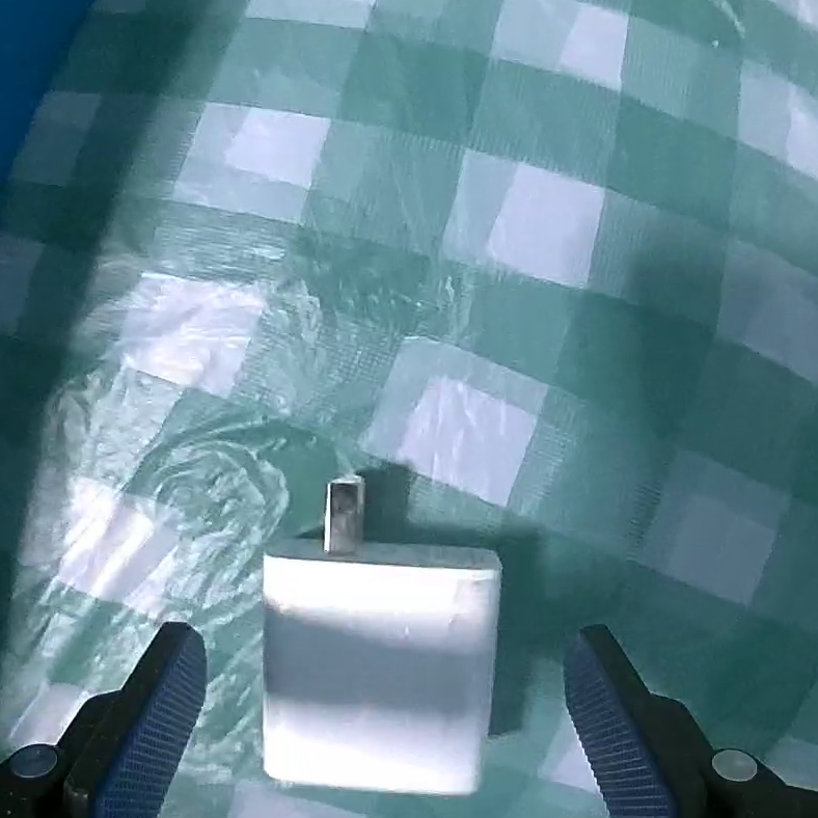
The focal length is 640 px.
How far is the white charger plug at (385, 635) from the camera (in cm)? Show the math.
True span ≈ 4.5 cm
Endpoints: (264, 626), (495, 644)
Span in pixels = √((495 - 264)² + (644 - 626)²) = 232 px
Distance from the camera = focal length × true span / span in pixels = 640 × 4.5 / 232 = 12.4 cm
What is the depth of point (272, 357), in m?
0.145
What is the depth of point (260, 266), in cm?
14.4
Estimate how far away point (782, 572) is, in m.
0.140
